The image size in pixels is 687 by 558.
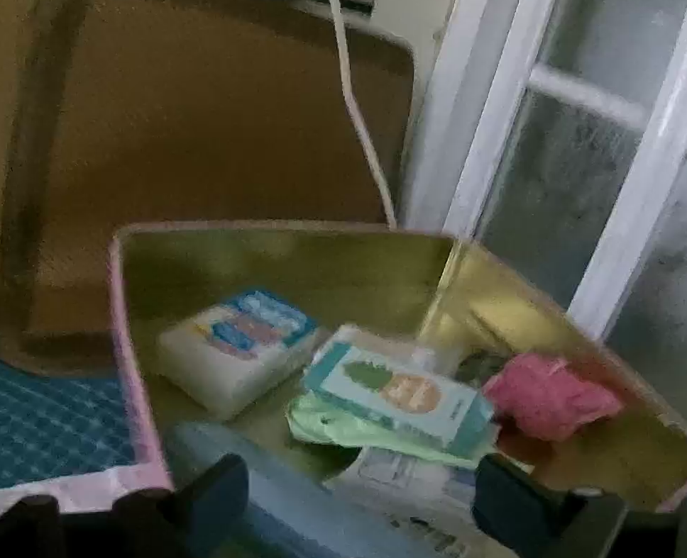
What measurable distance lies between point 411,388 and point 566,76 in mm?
334

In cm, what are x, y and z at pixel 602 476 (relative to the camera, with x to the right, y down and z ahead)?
(15.9, 11.8, 28.0)

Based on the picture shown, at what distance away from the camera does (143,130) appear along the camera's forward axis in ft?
1.146

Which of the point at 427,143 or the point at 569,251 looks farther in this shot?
the point at 427,143

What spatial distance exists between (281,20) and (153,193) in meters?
0.162

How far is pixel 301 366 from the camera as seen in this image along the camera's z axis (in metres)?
0.312

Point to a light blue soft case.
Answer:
(306, 513)

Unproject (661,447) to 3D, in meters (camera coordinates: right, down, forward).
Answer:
(0.188, 0.095, 0.260)

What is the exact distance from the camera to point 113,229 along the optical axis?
37.1 centimetres

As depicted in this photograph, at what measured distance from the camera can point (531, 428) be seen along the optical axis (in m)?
0.293

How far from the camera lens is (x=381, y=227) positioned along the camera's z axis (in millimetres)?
405

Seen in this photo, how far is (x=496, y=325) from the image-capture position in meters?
0.402

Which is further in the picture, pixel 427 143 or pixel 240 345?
pixel 427 143

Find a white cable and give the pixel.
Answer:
(345, 67)

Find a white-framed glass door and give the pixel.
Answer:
(640,102)

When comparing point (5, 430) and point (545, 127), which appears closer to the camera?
point (5, 430)

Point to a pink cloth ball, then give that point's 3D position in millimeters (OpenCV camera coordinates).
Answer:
(548, 396), at (120, 67, 287)

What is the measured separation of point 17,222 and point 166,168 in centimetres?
12.0

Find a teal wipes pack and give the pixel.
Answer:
(398, 396)

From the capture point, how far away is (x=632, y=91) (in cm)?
37.2

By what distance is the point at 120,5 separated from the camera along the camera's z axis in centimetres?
30.2

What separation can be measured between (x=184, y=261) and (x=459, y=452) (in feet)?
0.676

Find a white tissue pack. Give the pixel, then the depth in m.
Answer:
(235, 350), 0.292 m
